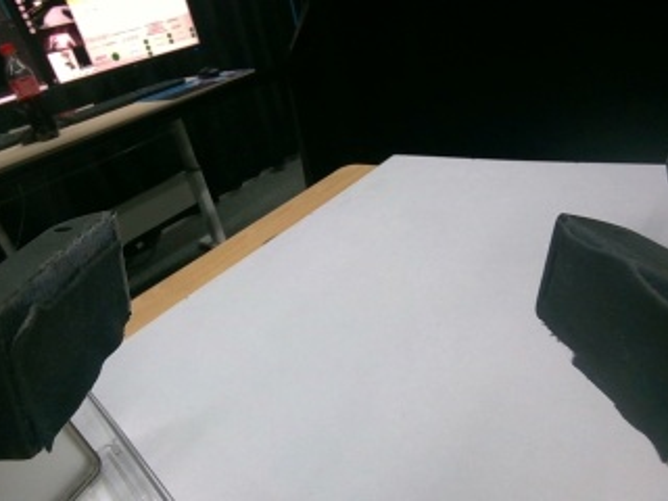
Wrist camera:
Q: What's the spatial distance between the point at [466, 209] and the monitor at [117, 28]? No need to be exact. Reply in plain English.
A: Around 1.5 m.
Q: What depth does the camera see the bottle at [26, 78] at? No need to be exact. Reply in plain English.
A: It's roughly 1.1 m from the lens.
Q: Where along the depth axis is the monitor at [117, 28], counting from the camera? No need to be exact. Reply in plain English.
A: Close to 1.5 m.
Q: Distance, the point at [479, 418] to the bottle at [26, 78]? No need to be exact. Reply in plain English.
A: Approximately 1.3 m.
